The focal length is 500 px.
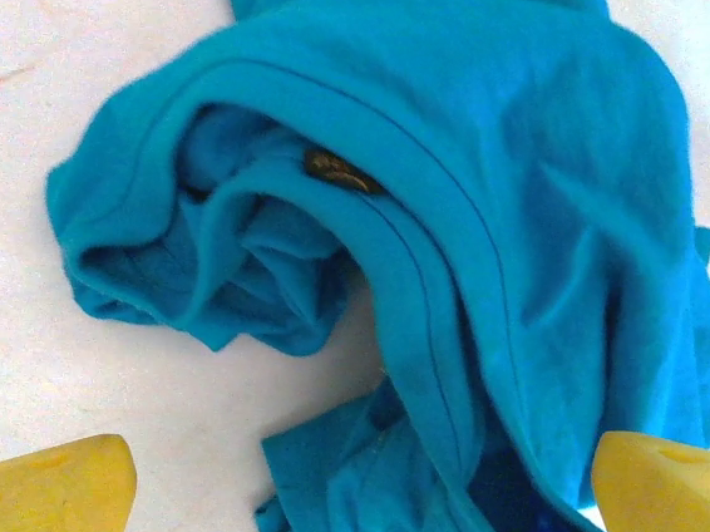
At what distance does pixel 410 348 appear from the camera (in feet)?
0.367

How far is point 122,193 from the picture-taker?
143 mm

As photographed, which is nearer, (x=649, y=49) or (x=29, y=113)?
(x=649, y=49)

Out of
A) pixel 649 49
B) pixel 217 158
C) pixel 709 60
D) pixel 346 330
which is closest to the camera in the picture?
pixel 649 49

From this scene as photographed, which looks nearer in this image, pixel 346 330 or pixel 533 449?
pixel 533 449

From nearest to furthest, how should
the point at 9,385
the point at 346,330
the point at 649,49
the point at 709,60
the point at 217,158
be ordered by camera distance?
1. the point at 649,49
2. the point at 217,158
3. the point at 9,385
4. the point at 346,330
5. the point at 709,60

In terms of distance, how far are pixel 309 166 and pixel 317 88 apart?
0.018 m

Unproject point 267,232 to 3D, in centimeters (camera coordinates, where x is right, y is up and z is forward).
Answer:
(-2.1, 0.8, 11.9)

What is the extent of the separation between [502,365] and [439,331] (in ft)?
0.075

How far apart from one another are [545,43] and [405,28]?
0.031m

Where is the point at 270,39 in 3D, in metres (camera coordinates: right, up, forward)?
(-0.020, 0.053, 0.115)

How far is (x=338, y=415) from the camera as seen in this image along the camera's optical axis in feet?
0.584

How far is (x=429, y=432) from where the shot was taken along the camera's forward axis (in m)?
0.116

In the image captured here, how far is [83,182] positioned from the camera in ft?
0.488

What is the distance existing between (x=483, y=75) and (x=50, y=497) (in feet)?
0.364

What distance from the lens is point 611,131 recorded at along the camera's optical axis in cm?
11.0

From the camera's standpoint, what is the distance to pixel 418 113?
10.8 cm

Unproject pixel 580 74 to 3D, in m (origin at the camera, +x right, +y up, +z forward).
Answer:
(0.049, 0.042, 0.107)

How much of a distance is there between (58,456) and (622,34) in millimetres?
136

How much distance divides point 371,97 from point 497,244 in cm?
4.5

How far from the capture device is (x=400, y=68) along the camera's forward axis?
10.8 cm

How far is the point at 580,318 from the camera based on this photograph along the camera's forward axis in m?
0.128
